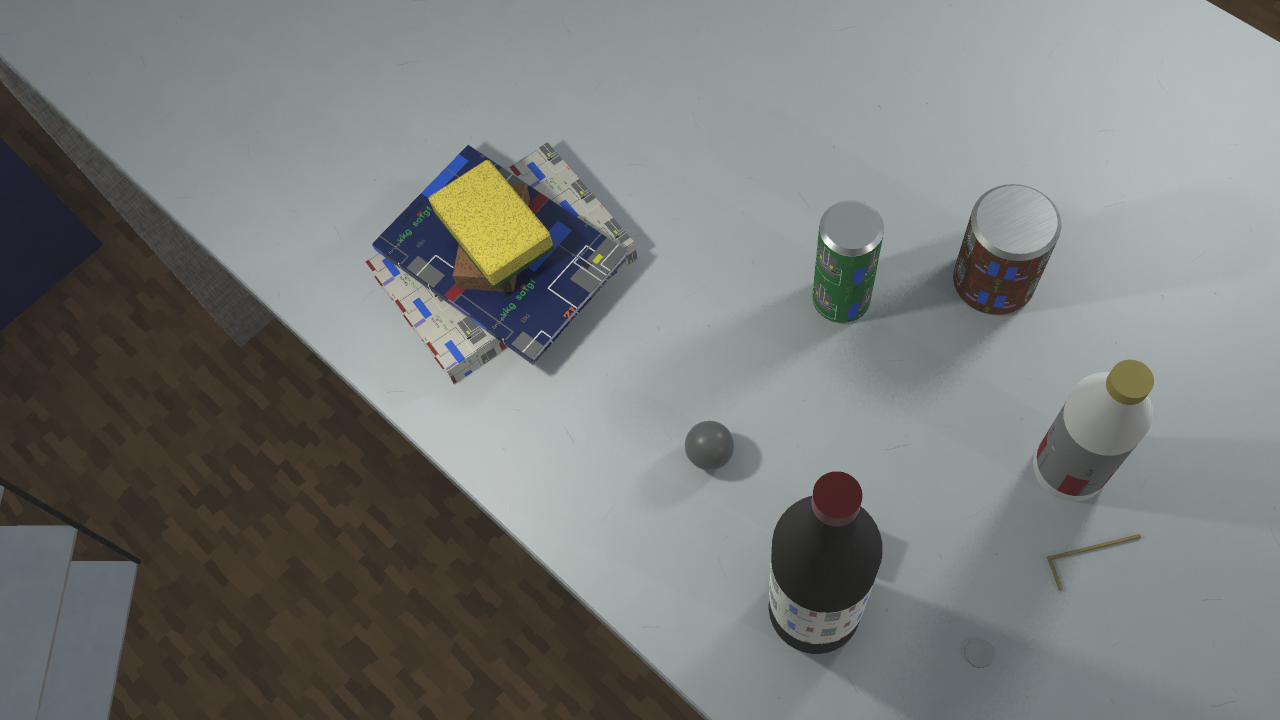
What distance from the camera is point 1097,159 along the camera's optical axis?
3.863 feet

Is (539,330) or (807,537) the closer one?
(807,537)

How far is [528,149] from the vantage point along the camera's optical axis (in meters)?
1.236

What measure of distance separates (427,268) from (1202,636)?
730 mm

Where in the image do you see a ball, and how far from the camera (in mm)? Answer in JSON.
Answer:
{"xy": [709, 445], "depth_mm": 1047}

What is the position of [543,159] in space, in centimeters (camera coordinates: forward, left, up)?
(119.2, 9.3, 19.3)

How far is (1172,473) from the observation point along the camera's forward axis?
41.20 inches

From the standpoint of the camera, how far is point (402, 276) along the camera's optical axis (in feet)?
3.777

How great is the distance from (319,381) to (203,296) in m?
0.243

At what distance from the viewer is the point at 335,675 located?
191.7 cm

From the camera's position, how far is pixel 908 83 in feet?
4.038

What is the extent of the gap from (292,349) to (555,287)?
45.93 inches

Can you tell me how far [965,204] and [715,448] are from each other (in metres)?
0.352

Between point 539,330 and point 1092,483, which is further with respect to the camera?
point 539,330

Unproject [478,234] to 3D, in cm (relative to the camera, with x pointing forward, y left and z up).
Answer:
(108.4, 14.2, 11.0)

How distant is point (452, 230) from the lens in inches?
43.02

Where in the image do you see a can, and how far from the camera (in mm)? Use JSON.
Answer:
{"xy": [846, 260], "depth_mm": 1018}

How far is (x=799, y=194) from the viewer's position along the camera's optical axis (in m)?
1.188

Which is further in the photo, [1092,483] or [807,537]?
[1092,483]
